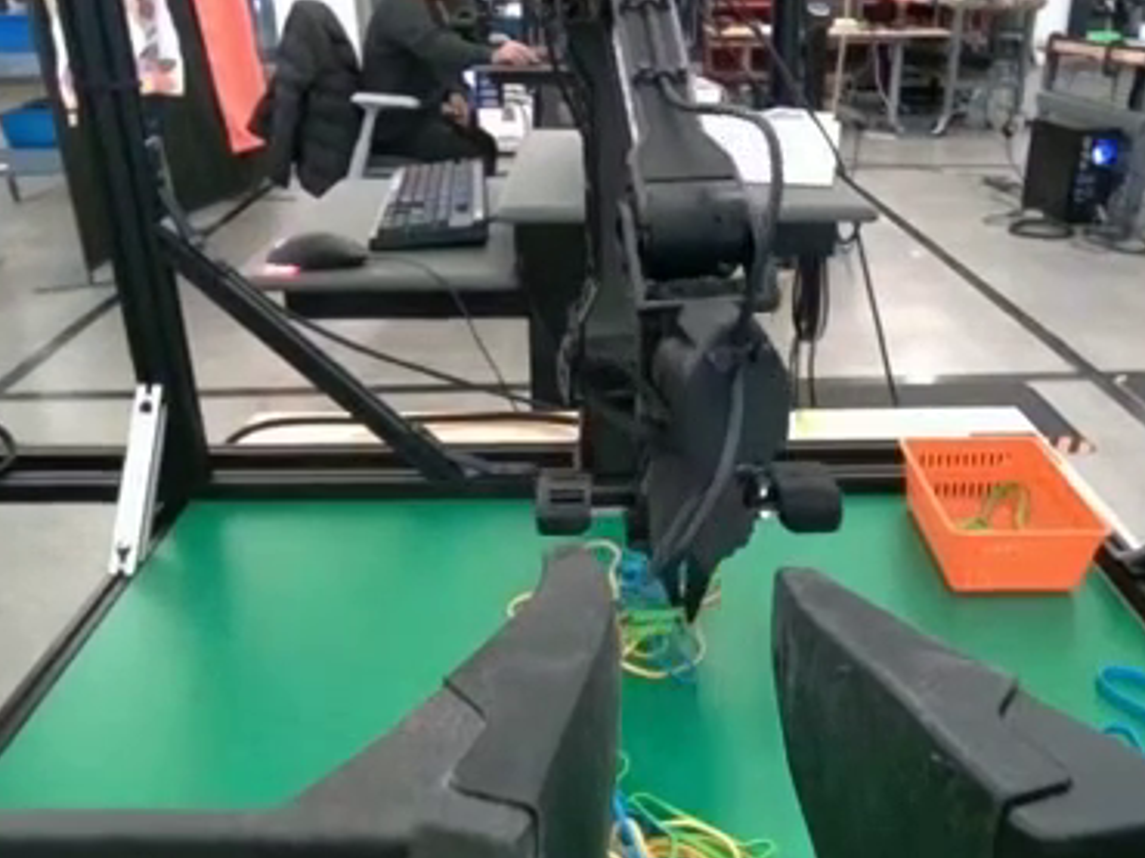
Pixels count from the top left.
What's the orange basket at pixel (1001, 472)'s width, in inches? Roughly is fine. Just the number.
5

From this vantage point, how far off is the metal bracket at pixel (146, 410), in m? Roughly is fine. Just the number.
0.78

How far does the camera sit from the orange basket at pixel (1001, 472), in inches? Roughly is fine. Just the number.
32

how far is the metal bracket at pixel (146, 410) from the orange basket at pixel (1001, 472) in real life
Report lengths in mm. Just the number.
678

